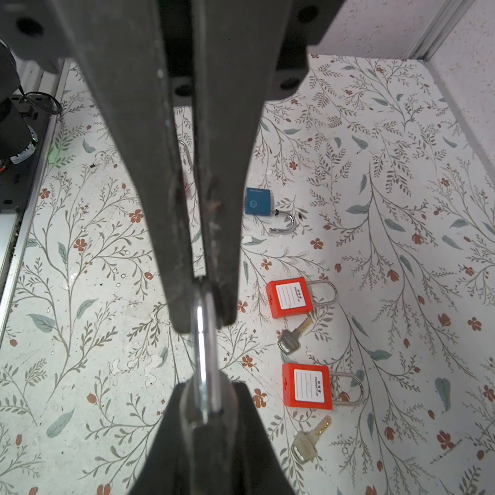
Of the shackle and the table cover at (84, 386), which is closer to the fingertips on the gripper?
shackle
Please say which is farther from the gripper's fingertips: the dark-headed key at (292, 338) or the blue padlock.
blue padlock
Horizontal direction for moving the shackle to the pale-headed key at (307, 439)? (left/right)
right
